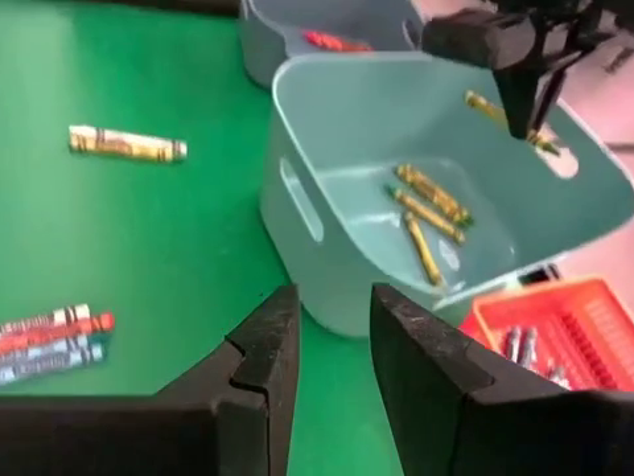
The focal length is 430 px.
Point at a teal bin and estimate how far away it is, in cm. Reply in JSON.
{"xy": [374, 114], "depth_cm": 37.5}
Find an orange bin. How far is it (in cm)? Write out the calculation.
Location: (591, 341)
Edge pixels: (570, 280), (570, 382)
Apparent size = 382 - 280 = 102 px
Actual size ≈ 8.7 cm
Depth = focal length · actual size / apparent size = 430 · 8.7 / 102 = 36.7 cm
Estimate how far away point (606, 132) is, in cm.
250.6
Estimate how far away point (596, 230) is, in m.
0.339
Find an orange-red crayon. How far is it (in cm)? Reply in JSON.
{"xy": [98, 324], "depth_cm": 26.9}
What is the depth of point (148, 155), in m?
0.359
